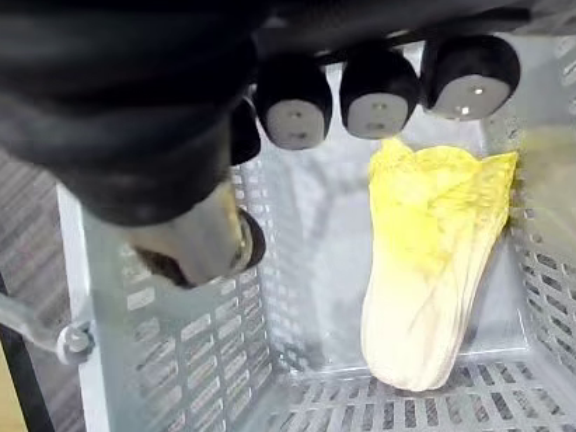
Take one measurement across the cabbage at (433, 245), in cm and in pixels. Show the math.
Physical size ≈ 17.5 cm
Endpoints: (416, 392), (445, 146)
Apparent size = √((445 - 416)² + (392 - 146)²) = 248 px
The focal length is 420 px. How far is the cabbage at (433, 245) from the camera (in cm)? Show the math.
Depth = focal length · physical size / apparent size = 420 · 17.5 / 248 = 29.6 cm
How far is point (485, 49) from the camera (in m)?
0.08
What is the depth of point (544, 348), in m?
0.29
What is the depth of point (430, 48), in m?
0.09
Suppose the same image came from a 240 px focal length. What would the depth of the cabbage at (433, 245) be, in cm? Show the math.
Depth = focal length · physical size / apparent size = 240 · 17.5 / 248 = 16.9 cm
